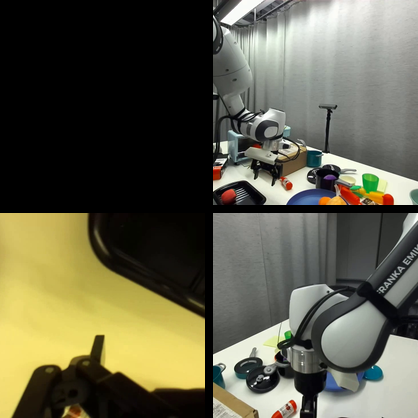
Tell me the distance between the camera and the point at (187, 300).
around 18.3cm

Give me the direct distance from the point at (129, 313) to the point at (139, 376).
around 7.8cm

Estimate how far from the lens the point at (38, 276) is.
around 19.4cm

